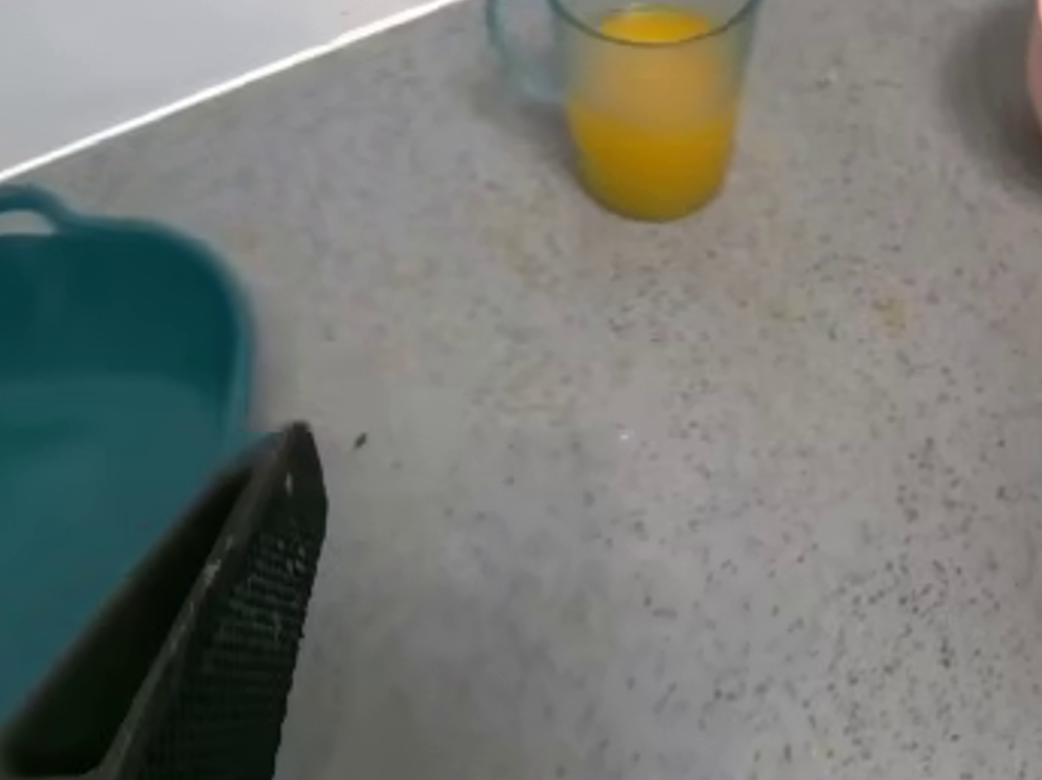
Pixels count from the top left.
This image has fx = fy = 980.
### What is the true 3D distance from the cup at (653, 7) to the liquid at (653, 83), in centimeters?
5.7 cm.

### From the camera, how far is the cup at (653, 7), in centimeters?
40.6 cm.

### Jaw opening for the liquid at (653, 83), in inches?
2.7 in.

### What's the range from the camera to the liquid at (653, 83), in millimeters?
372 mm.

